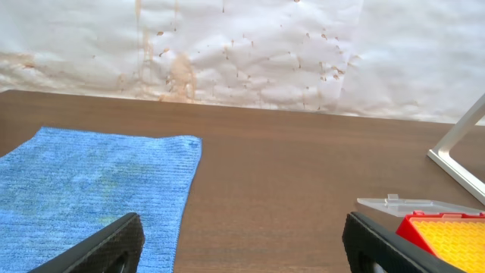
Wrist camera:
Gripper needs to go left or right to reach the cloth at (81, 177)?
left
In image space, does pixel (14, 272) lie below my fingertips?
yes
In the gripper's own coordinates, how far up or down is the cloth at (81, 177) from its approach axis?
down by 0.133 metres
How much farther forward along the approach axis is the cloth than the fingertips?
roughly 0.201 metres
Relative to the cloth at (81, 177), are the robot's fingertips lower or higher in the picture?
lower
